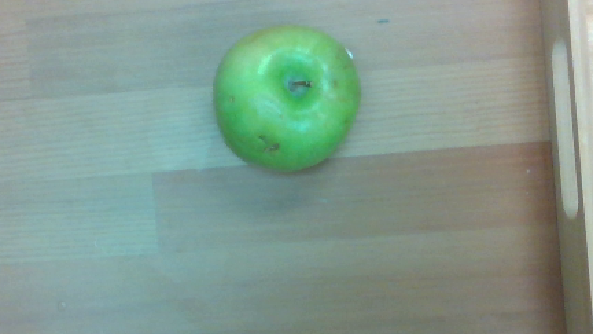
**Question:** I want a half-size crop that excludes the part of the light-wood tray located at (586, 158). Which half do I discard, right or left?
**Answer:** Right

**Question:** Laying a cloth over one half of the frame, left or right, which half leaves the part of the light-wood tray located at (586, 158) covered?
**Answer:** Right

